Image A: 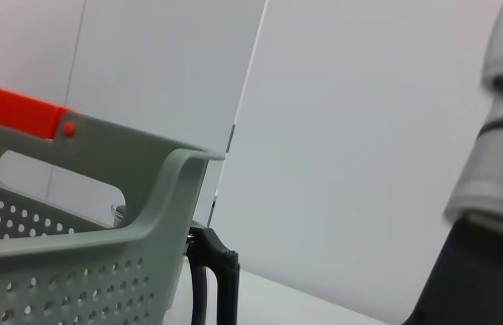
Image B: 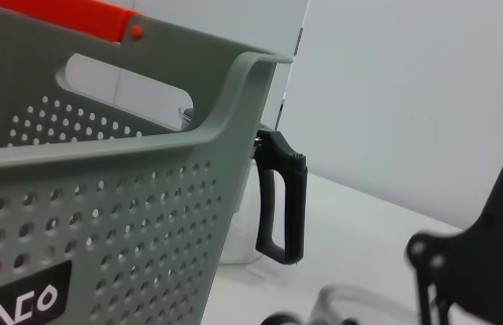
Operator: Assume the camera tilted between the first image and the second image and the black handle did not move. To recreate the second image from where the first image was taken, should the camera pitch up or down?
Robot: down
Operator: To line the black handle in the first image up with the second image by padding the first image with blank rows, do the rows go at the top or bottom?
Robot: bottom
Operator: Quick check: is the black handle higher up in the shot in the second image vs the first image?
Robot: yes
